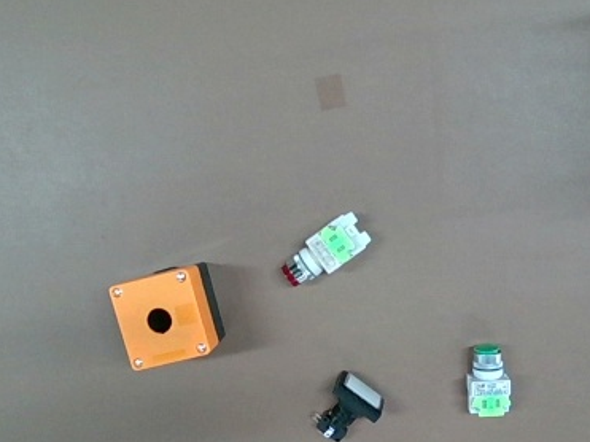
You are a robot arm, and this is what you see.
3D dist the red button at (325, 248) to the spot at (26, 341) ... 12.1 in
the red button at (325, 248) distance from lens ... 21.8 in
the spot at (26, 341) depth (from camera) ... 24.2 in
